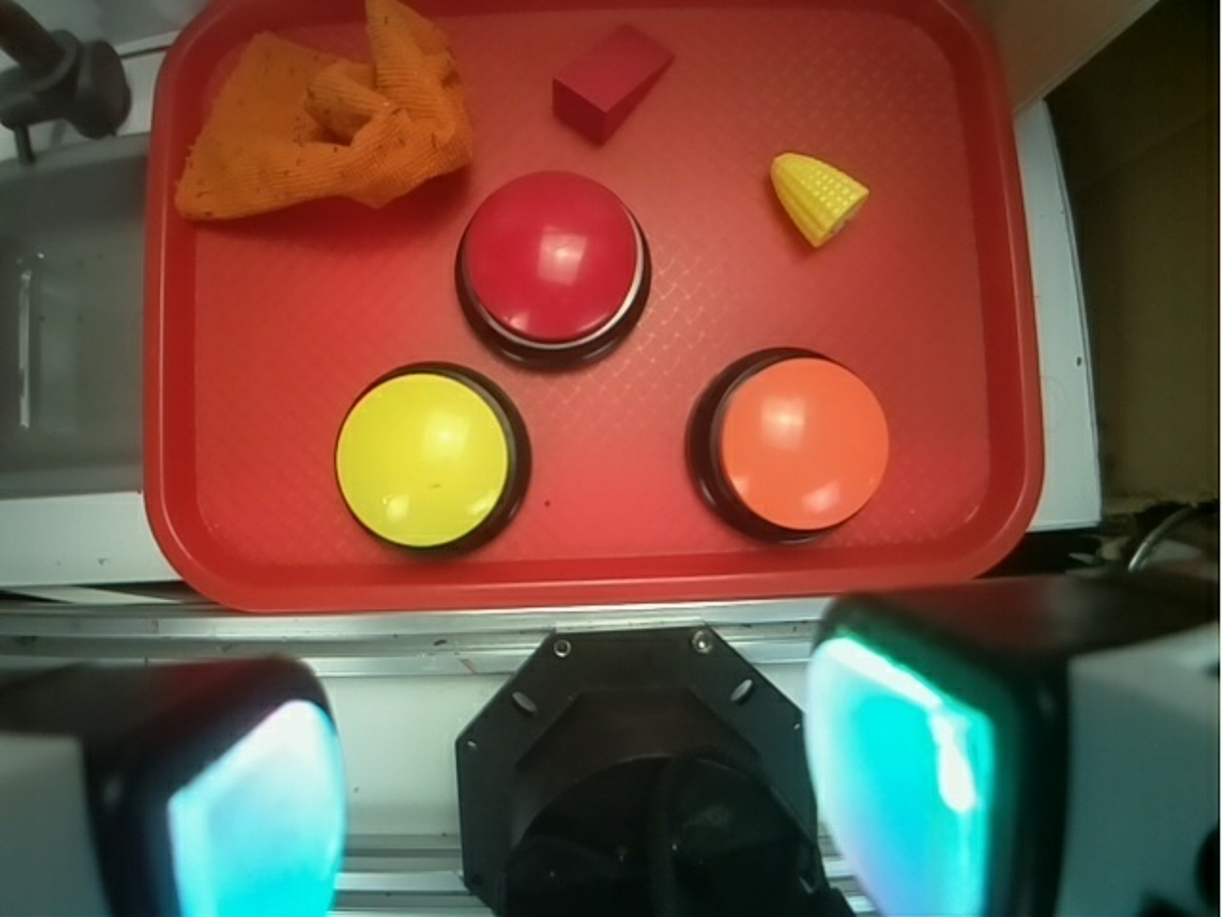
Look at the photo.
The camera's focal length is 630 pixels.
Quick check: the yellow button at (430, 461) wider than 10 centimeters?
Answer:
no
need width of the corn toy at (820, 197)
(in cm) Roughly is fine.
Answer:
3
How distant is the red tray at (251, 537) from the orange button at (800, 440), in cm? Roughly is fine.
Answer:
24
